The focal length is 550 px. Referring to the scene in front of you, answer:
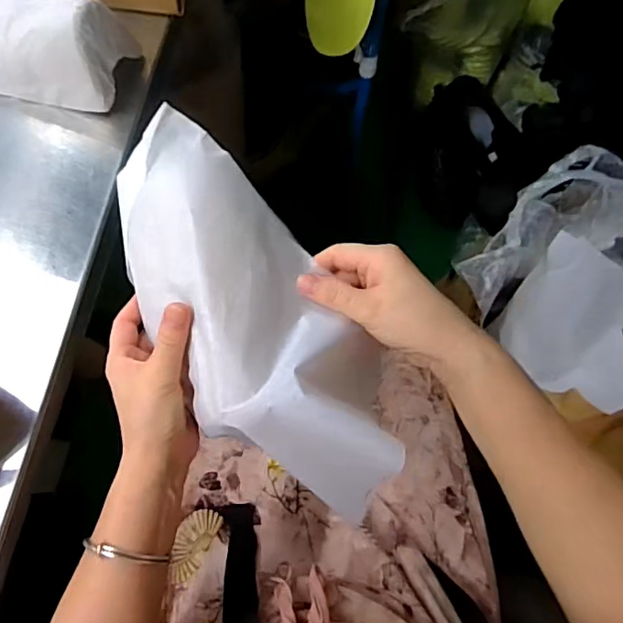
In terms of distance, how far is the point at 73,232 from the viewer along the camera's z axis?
0.490 m

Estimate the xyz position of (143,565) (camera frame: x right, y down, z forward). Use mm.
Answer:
(-116, 175, 363)

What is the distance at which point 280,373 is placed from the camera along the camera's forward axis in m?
0.349

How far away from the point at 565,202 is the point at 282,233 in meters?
0.636

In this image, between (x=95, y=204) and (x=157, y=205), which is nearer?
(x=157, y=205)

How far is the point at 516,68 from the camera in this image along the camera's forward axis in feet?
4.361

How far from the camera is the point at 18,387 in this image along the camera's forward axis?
45.1 centimetres

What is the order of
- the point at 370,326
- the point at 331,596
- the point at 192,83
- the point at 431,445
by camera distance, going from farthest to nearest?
the point at 192,83 → the point at 431,445 → the point at 331,596 → the point at 370,326

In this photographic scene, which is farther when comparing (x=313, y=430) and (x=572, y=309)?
(x=572, y=309)

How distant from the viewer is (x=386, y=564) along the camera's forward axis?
520 millimetres

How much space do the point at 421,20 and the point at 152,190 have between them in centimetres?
115.6

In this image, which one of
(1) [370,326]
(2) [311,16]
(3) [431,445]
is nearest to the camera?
(1) [370,326]

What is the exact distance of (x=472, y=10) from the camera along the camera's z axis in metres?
1.266

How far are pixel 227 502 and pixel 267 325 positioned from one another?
30.4 centimetres

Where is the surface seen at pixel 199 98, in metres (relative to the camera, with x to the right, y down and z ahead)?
(-0.158, -0.296, 0.760)

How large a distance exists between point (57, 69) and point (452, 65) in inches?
42.06

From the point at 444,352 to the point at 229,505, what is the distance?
342mm

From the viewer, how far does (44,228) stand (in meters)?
0.488

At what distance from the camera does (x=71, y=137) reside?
51.2 centimetres

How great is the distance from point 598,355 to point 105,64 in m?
0.800

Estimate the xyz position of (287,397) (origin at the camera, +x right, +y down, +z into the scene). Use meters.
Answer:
(-0.016, 0.054, 0.341)

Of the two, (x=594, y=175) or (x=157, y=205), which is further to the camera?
(x=594, y=175)

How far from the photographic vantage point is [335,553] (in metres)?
0.552
